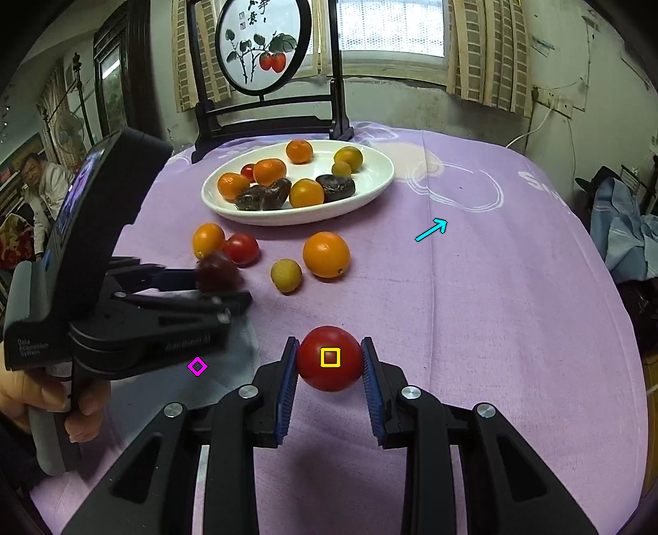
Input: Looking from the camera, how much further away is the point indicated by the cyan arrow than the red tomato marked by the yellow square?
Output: 14.9 centimetres
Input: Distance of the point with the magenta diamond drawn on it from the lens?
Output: 16.1 centimetres
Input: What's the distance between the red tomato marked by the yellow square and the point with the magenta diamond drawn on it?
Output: 11.8 centimetres
